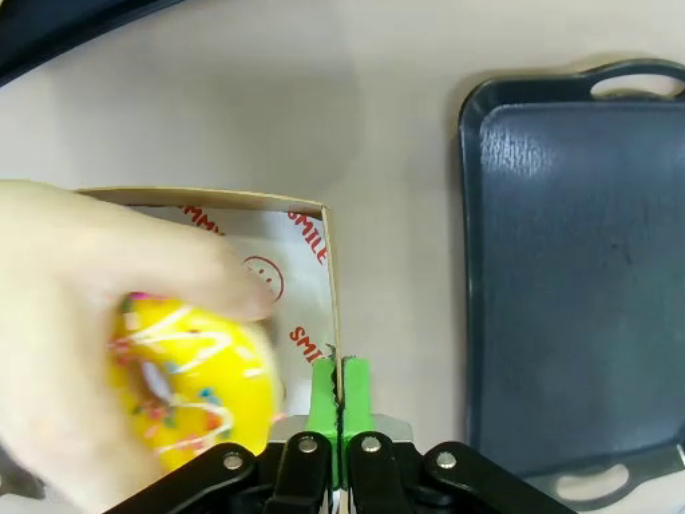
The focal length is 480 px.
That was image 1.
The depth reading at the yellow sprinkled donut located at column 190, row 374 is 162 mm.
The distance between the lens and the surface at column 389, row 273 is 363 mm.
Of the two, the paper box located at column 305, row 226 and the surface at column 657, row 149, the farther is the surface at column 657, row 149.
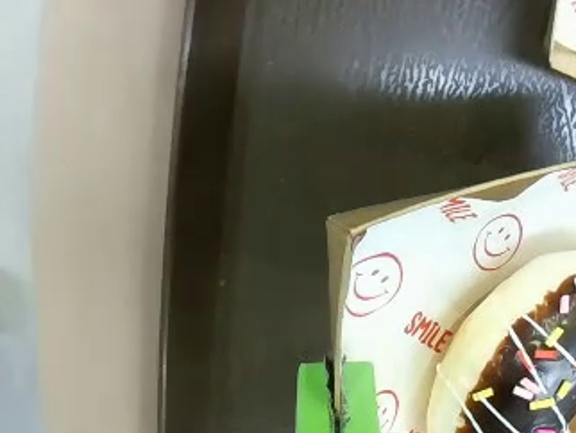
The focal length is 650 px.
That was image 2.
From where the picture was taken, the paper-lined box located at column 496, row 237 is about 174 mm away.
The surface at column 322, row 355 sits 280 mm from the camera.
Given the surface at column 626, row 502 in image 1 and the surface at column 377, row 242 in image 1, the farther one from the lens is the surface at column 626, row 502 in image 1.
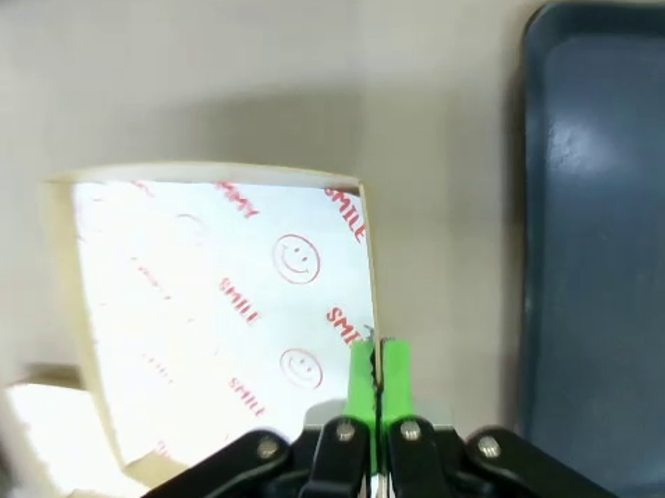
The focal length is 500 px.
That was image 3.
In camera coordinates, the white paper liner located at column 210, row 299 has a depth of 173 mm.
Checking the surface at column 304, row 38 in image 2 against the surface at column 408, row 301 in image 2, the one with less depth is the surface at column 408, row 301 in image 2.
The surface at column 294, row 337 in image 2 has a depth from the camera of 279 mm.
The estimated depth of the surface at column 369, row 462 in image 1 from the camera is 99 mm.
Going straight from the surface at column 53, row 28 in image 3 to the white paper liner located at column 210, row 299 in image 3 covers 243 mm.
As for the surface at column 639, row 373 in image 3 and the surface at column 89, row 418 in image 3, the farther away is the surface at column 89, row 418 in image 3.
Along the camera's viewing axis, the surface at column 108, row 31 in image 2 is 255 mm out.
